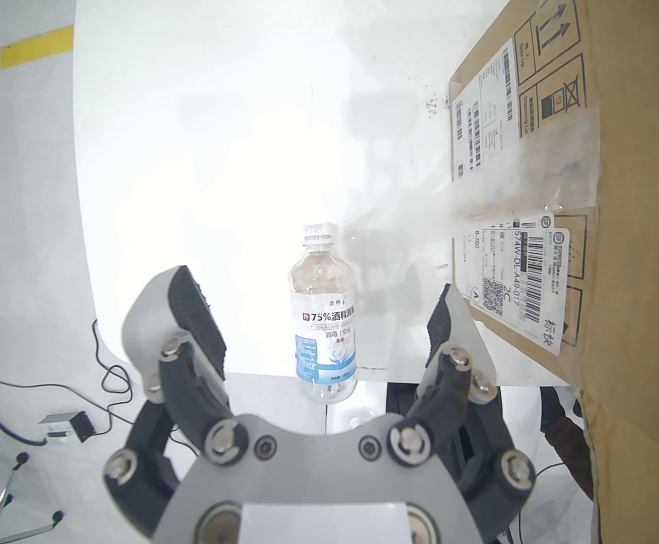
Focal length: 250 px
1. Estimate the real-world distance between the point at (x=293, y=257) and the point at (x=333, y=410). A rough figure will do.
537 millimeters
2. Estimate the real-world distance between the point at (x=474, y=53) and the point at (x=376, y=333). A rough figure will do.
277 millimeters
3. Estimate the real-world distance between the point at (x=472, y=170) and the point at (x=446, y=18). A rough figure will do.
167 millimeters
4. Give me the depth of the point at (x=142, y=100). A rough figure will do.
258 millimeters
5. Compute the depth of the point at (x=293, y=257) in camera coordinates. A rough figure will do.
282 millimeters
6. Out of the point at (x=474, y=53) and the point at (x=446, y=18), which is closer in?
the point at (x=474, y=53)
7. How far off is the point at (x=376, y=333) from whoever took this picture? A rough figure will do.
294 millimeters
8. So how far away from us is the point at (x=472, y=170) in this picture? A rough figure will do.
208 millimeters
